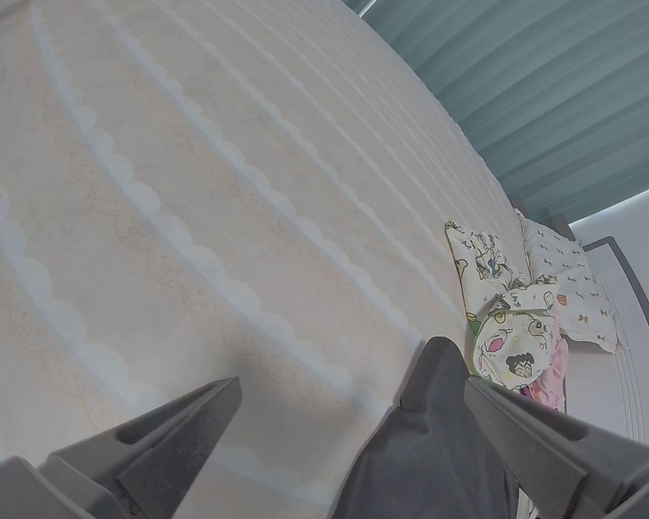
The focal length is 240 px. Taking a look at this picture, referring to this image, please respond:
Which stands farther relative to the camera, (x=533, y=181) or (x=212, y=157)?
(x=533, y=181)

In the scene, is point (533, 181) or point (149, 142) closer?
point (149, 142)

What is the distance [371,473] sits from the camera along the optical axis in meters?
0.132

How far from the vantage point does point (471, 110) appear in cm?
108.5

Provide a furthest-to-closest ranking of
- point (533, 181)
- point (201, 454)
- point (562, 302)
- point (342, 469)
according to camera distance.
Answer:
point (533, 181), point (562, 302), point (342, 469), point (201, 454)

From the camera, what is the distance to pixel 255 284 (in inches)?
5.99

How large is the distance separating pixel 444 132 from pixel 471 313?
630 mm

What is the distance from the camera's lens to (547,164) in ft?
3.371

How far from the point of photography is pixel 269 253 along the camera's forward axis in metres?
0.166

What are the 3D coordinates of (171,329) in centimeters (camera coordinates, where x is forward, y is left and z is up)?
(11.5, 8.1, -3.6)

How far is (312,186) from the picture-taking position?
0.214m

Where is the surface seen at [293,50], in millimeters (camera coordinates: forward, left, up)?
(302, 55, 318)

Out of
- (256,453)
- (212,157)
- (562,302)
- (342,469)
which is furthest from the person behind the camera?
(562,302)

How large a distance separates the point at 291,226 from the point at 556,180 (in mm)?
1740

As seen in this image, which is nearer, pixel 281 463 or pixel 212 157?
pixel 281 463

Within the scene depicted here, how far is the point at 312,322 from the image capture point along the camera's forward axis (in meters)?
0.165

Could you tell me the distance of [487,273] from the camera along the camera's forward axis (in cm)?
33.3

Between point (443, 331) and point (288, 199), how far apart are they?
8.57 inches

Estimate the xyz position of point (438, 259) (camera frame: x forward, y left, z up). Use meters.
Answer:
(0.302, -0.152, 0.001)

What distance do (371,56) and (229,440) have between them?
804mm

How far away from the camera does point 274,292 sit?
0.517 feet

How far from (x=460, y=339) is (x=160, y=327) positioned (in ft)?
0.997

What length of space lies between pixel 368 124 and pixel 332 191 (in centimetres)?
18.4
